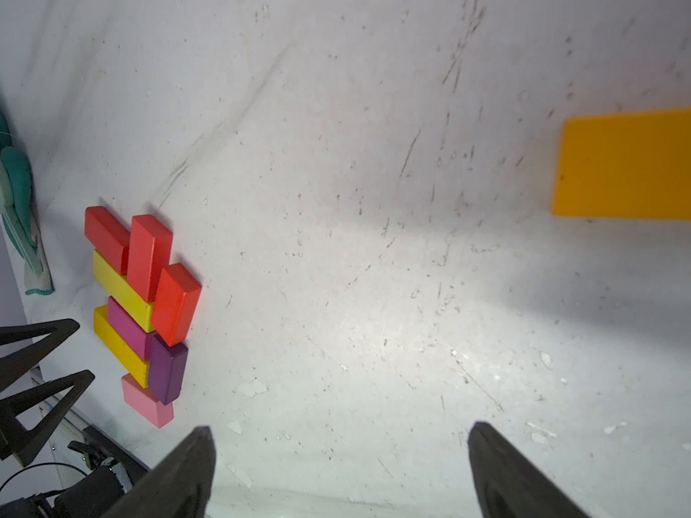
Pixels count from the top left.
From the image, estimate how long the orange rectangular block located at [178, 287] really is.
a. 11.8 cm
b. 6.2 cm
b.
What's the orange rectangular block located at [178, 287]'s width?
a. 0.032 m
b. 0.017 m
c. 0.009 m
a.
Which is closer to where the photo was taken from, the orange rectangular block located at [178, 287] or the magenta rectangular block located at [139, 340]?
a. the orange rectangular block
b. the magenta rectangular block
a.
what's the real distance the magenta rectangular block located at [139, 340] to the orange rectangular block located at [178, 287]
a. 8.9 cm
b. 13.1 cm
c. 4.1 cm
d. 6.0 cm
a.
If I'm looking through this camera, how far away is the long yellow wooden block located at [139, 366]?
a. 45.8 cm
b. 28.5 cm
b.
